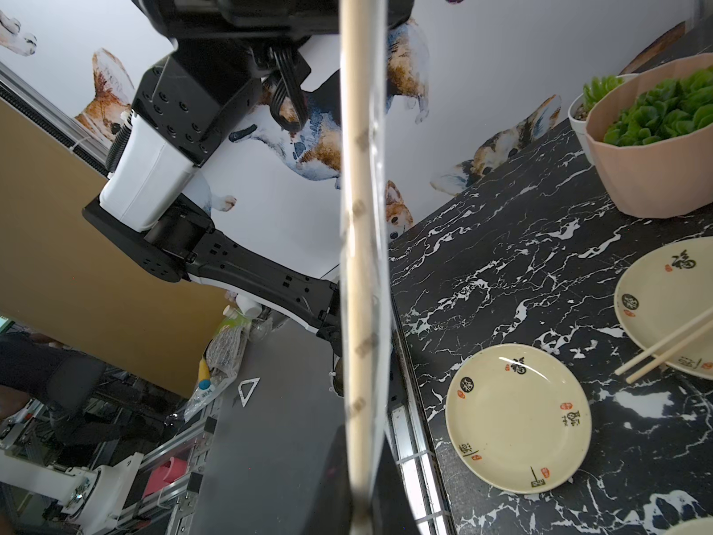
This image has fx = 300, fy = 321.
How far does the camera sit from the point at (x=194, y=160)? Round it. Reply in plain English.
From where the picture was taken, the point at (x=194, y=160) is about 0.22 m away.

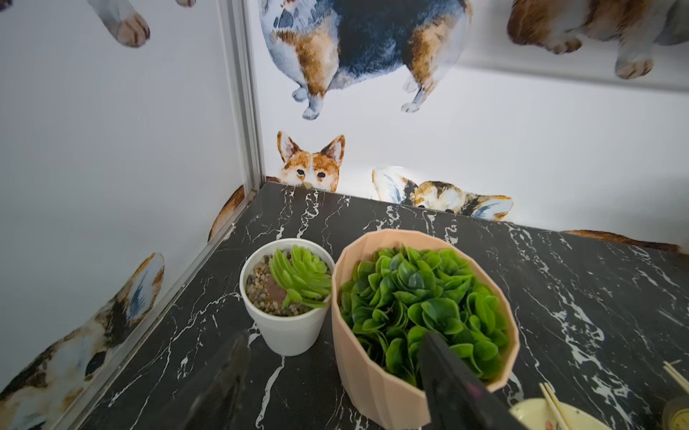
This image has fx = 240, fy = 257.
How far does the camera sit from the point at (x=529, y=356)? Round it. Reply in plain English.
From where the picture was taken, the point at (x=529, y=356) is about 0.27 m away.

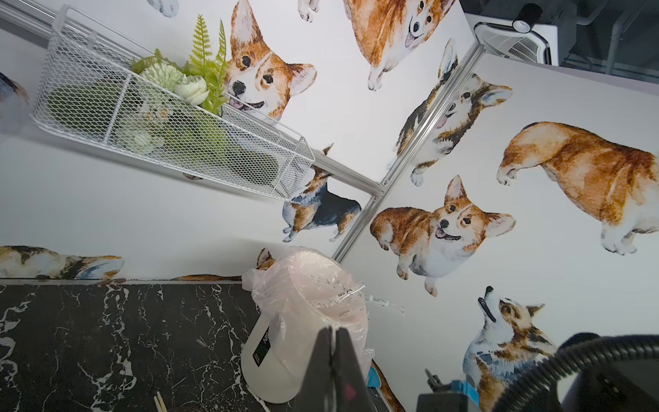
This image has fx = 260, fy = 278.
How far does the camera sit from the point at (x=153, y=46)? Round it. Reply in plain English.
From where the picture was taken, the point at (x=153, y=46) is about 0.41 m away.

